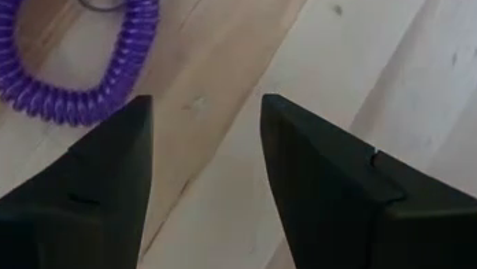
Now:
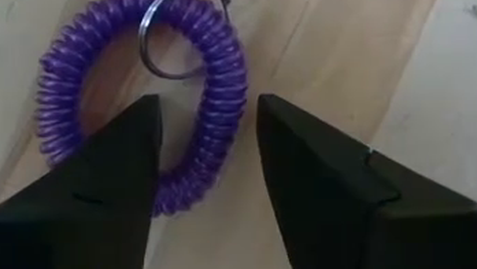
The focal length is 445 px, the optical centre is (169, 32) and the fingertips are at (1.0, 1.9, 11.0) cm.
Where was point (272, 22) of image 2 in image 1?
out of view
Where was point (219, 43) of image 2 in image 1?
out of view
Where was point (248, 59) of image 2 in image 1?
[162, 10]
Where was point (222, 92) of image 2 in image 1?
[137, 23]
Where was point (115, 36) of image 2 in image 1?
out of view
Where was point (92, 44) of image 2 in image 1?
out of view
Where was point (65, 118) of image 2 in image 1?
[2, 34]
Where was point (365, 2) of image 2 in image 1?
out of view
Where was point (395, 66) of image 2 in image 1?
[273, 42]
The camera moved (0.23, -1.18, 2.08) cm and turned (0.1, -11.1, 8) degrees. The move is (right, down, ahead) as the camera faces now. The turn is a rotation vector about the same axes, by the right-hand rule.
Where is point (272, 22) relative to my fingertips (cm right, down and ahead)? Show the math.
Same point in image 1: out of view, so can't triangulate
Depth by eye ≈ 10.8 cm
Right of the camera = (x - centre x) * depth / focal length = (272 - 169) * 10.8 / 445 = 2.5 cm
Down from the camera = (y - centre y) * depth / focal length = (22 - 32) * 10.8 / 445 = -0.2 cm
Offset = (right, down, depth) - fingertips = (2.5, -0.2, 10.8) - (1.0, 1.9, 11.0) = (1.5, -2.1, -0.2) cm
Between the fingers? no
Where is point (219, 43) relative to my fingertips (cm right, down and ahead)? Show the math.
Same point in image 1: out of view, so can't triangulate
Depth by eye ≈ 9.8 cm
Right of the camera = (x - centre x) * depth / focal length = (219 - 169) * 9.8 / 445 = 1.1 cm
Down from the camera = (y - centre y) * depth / focal length = (43 - 32) * 9.8 / 445 = 0.2 cm
Offset = (right, down, depth) - fingertips = (1.1, 0.2, 9.8) - (1.0, 1.9, 11.0) = (0.1, -1.7, -1.2) cm
Between the fingers? no
